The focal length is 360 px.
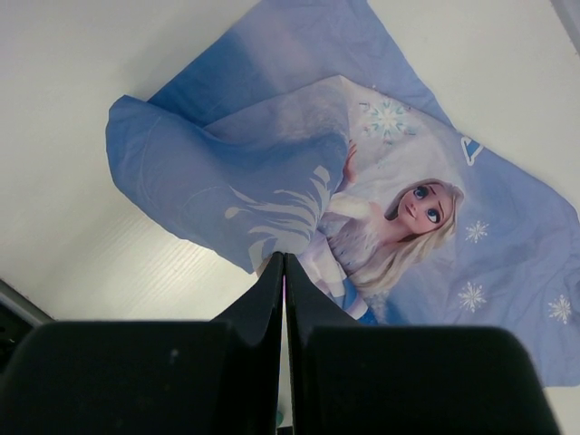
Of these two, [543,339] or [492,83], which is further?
[543,339]

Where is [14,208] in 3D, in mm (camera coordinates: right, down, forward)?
(-289, -11, 368)

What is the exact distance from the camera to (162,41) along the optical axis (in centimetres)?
36.6

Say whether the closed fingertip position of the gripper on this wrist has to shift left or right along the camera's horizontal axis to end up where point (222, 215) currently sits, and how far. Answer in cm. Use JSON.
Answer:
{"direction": "left", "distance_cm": 4.3}

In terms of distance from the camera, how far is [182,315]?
1.384 ft

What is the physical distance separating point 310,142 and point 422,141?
0.168m

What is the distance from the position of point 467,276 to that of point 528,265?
10.6cm

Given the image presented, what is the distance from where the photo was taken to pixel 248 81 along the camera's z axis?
38.9 cm

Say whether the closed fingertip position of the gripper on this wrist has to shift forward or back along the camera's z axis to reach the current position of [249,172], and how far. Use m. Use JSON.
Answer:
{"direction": "forward", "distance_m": 0.136}

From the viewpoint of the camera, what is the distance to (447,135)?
0.440 metres

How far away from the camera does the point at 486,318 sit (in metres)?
0.501

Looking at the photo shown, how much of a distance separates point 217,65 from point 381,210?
253 mm

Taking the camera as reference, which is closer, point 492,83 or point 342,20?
point 342,20

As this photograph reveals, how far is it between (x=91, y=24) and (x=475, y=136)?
0.457 m

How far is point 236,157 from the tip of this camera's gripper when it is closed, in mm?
198

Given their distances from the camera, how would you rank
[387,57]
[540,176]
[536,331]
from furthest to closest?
[536,331], [540,176], [387,57]

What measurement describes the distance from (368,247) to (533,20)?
0.356 meters

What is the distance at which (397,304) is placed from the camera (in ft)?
1.475

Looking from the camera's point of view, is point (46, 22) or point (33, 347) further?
point (46, 22)

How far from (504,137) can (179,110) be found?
408mm

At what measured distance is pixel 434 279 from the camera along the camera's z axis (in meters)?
0.464

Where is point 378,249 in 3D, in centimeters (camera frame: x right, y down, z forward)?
(10.9, 3.8, 44.5)

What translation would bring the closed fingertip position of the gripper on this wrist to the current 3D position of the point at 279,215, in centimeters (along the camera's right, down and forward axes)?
(-0.4, -2.1, 7.8)

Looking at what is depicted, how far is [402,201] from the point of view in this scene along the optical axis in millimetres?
445

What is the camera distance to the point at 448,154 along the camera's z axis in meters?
0.445

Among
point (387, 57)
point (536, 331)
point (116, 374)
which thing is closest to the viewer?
point (116, 374)

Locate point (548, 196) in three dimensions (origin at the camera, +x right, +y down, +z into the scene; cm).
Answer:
(36.0, -3.2, 49.1)
